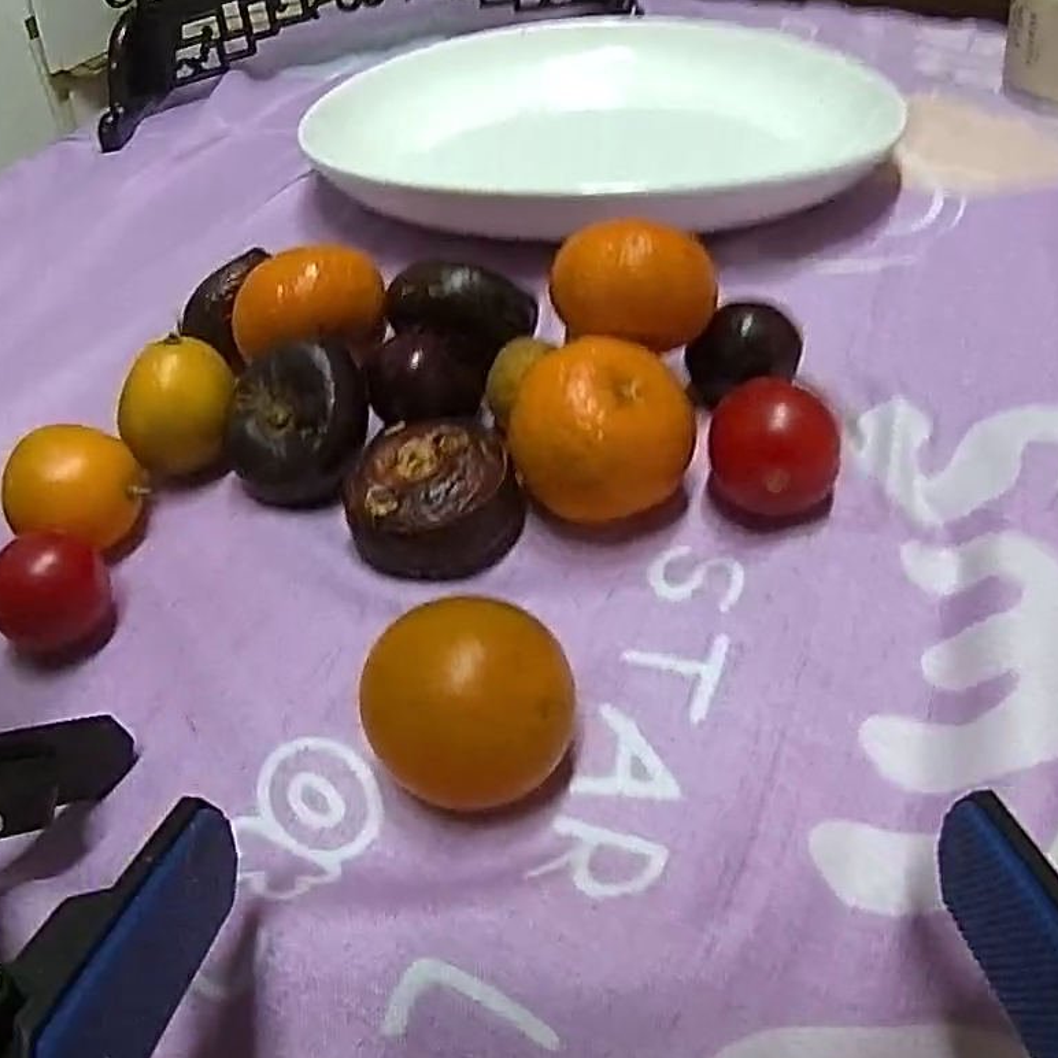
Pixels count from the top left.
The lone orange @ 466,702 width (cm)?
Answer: 4 cm
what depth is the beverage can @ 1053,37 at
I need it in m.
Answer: 0.37 m
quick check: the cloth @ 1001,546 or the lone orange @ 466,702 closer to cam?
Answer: The lone orange
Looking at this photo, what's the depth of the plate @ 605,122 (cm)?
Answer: 35 cm
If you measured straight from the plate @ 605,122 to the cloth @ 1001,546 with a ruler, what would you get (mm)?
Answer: 284 mm
